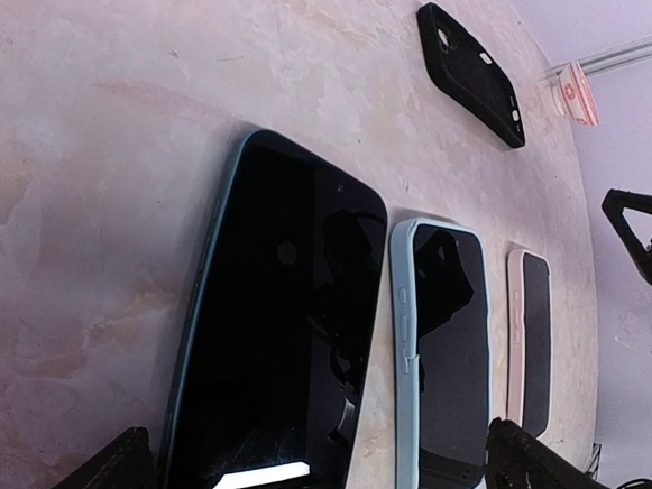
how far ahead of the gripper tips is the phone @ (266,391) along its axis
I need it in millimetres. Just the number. 26
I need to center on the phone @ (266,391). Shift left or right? left
